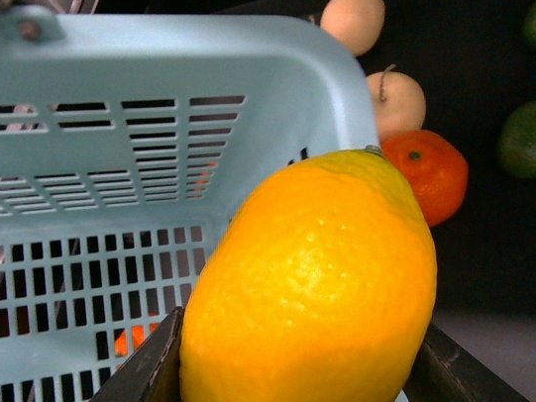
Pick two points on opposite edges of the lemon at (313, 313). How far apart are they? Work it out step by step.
Actual span ≈ 4.7 cm
Edge pixels: (208, 261), (412, 363)
Span in pixels = √((412 - 208)² + (363 - 261)²) = 228 px
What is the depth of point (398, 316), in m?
0.072
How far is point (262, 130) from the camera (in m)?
0.202
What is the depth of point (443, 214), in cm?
36.7
